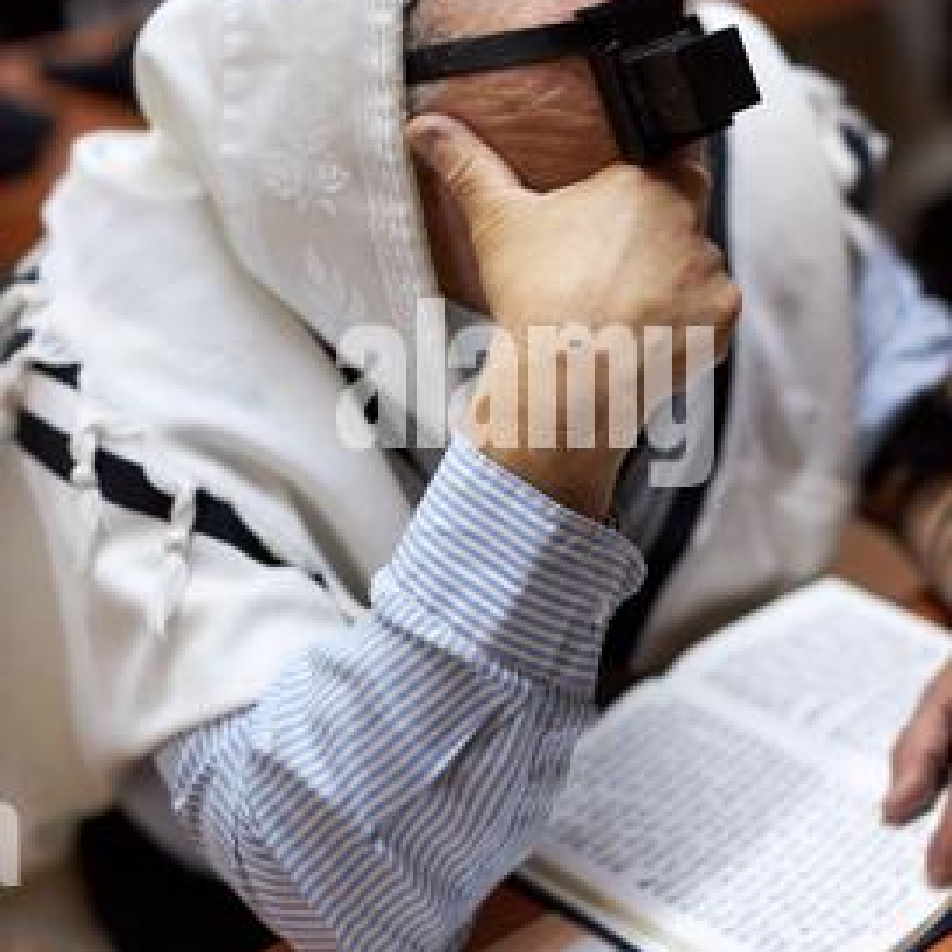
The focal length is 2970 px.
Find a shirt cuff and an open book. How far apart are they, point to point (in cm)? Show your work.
Shirt cuff: at (509, 572), depth ≈ 120.5 cm
Open book: at (757, 810), depth ≈ 134.2 cm
Gap across the image ≈ 15.9 cm
Depth gap = 134.2 - 120.5 = 13.7 cm
Straight-line distance = sqrt(gap across the image^2 + depth gap^2) = sqrt(15.9^2 + 13.7^2) = 21.0 cm
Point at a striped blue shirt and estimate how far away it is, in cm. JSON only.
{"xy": [460, 698], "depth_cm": 121.4}
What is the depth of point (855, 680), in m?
1.433
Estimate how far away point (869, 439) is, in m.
1.557
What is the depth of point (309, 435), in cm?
134.4
